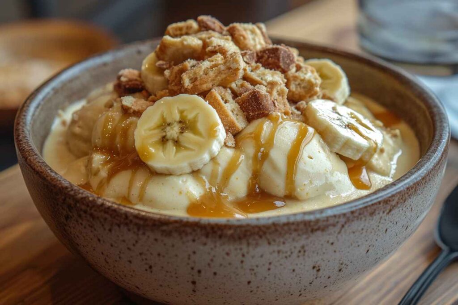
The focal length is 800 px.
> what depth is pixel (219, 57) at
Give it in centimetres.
31 centimetres
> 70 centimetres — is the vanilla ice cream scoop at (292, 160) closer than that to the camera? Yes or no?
yes
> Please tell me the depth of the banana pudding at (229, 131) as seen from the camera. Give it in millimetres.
307 millimetres
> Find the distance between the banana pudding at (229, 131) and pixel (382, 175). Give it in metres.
0.07 metres
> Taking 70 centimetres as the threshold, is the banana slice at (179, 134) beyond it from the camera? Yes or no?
no
